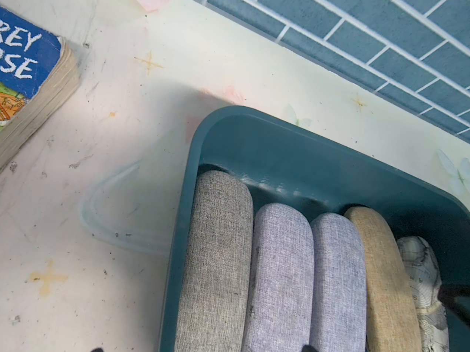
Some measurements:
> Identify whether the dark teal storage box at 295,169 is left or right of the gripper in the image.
right
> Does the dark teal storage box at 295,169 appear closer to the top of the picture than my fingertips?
yes
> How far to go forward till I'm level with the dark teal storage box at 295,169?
178 millimetres
